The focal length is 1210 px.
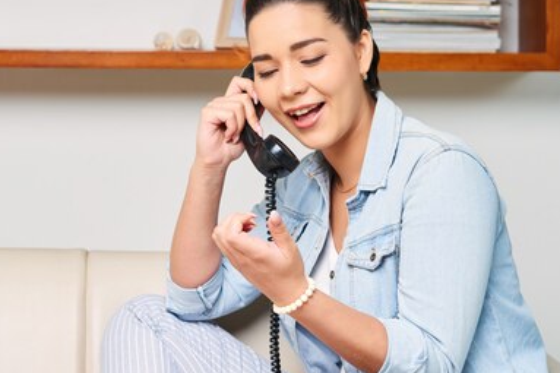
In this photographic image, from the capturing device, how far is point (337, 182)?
1.98 meters

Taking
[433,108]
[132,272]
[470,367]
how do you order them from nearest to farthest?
[470,367] < [132,272] < [433,108]

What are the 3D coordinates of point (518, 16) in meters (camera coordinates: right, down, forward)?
(0.51, -0.36, 2.61)

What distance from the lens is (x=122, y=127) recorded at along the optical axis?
101 inches

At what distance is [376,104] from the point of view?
1868 mm

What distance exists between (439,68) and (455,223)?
0.73 metres

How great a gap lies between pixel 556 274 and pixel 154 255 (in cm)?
95

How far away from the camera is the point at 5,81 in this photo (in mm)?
2546

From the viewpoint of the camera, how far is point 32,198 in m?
2.57

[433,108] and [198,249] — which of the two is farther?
[433,108]

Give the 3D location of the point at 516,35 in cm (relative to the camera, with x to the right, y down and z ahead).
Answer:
(51, -32, 262)

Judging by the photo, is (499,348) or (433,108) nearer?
(499,348)

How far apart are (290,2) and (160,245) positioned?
95 cm

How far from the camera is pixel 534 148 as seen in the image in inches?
104

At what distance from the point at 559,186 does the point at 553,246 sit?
0.43 feet

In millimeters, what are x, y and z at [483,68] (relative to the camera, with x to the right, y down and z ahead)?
(394, -230, 2370)

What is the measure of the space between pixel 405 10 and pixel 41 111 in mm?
798

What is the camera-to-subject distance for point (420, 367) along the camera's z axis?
5.26 feet

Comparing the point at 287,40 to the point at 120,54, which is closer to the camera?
the point at 287,40

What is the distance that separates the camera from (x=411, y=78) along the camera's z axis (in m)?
2.61

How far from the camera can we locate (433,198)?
169cm

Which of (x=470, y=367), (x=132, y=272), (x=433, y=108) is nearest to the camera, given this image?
(x=470, y=367)

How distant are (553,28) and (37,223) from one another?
1137 millimetres
